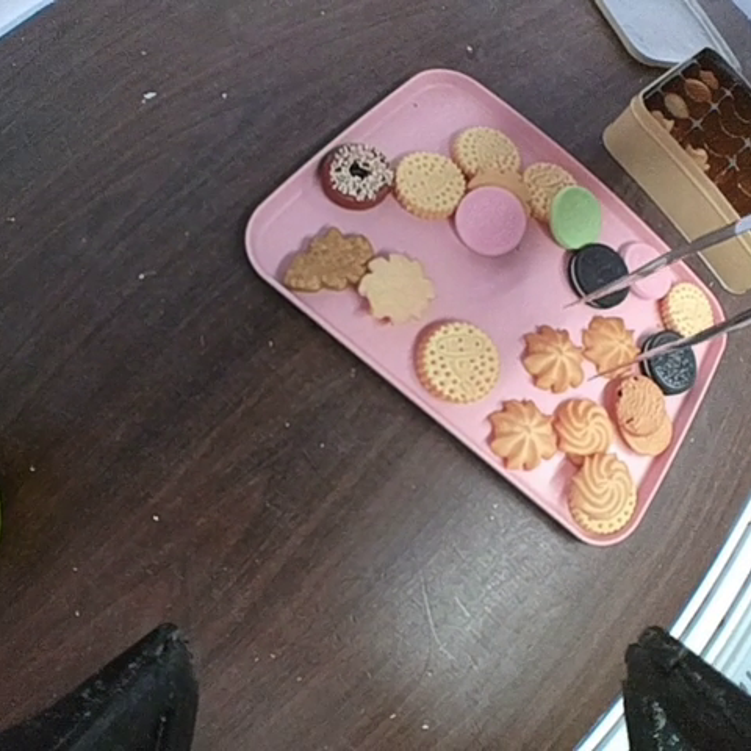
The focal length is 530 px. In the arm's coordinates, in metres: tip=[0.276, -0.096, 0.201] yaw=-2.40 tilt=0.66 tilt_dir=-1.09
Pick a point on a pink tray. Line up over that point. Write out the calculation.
Pink tray: at (513, 293)
Where the gripper would land: (340, 557)
Error right in the picture ≈ 0.105 m
Error up in the picture ≈ 0.162 m
Picture right, in the arm's axes = (cos(yaw), sin(yaw)) = (cos(-2.40), sin(-2.40)) = (-0.737, -0.675)
Picture up, in the arm's axes = (-sin(yaw), cos(yaw)) = (0.675, -0.737)
Move = error right × picture right + error up × picture up = 0.105 × (-0.737, -0.675) + 0.162 × (0.675, -0.737) = (0.032, -0.190) m
Target = tip + move = (0.276, -0.096) + (0.032, -0.190) = (0.308, -0.286) m
Distance to move = √(0.032² + (-0.190)²) = 0.193 m
Lined up already (within 0.02 m)? 0.193 ≥ 0.02, so no
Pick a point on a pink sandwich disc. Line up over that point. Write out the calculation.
Pink sandwich disc: at (490, 219)
Where the gripper would land: (340, 557)
Error right in the picture ≈ 0.086 m
Error up in the picture ≈ 0.205 m
Picture right, in the arm's axes = (cos(yaw), sin(yaw)) = (cos(-2.40), sin(-2.40)) = (-0.737, -0.675)
Picture up, in the arm's axes = (-sin(yaw), cos(yaw)) = (0.675, -0.737)
Move = error right × picture right + error up × picture up = 0.086 × (-0.737, -0.675) + 0.205 × (0.675, -0.737) = (0.075, -0.209) m
Target = tip + move = (0.276, -0.096) + (0.075, -0.209) = (0.351, -0.305) m
Distance to move = √(0.075² + (-0.209)²) = 0.222 m
Lined up already (within 0.02 m)? 0.222 ≥ 0.02, so no
